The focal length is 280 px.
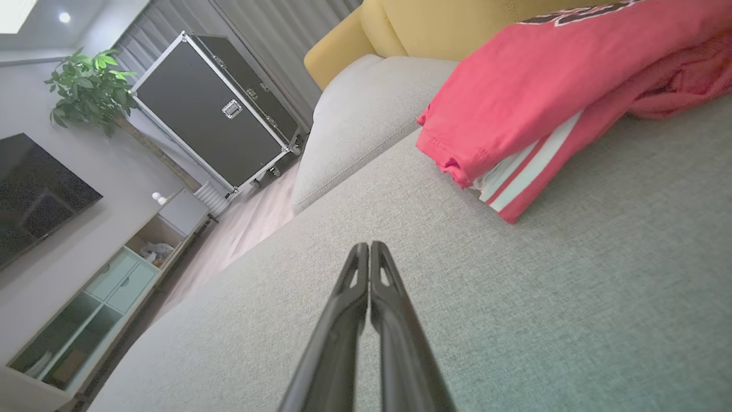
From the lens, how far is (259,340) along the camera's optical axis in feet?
0.867

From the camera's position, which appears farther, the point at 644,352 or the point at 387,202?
the point at 387,202

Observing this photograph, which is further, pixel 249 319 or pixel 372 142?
pixel 372 142

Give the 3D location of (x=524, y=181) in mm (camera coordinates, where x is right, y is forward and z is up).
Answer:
(97, 173, 30)

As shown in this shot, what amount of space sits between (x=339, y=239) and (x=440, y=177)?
0.120 meters

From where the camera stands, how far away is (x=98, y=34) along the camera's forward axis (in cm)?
287.9

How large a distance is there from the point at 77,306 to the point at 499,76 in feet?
8.124

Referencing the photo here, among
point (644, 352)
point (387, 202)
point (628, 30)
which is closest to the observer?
point (644, 352)

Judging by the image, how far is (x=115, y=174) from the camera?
2.630 m

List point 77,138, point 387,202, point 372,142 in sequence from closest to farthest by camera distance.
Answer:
1. point 387,202
2. point 372,142
3. point 77,138

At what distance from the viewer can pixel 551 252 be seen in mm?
160

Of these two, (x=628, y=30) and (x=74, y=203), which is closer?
(x=628, y=30)

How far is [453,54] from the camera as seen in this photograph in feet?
2.539

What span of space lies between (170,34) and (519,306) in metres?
4.194

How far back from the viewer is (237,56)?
2.813 meters

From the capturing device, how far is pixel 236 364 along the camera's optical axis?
263 millimetres

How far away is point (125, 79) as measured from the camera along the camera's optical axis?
2747 mm

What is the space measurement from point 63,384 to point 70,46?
3536 millimetres

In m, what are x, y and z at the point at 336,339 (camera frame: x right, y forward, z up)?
(-0.007, 0.065, -0.026)

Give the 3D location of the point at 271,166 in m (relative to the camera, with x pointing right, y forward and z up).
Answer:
(-0.902, 2.677, 0.596)

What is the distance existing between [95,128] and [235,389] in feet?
12.299

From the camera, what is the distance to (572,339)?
0.421 feet

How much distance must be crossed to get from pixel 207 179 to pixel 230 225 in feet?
4.141
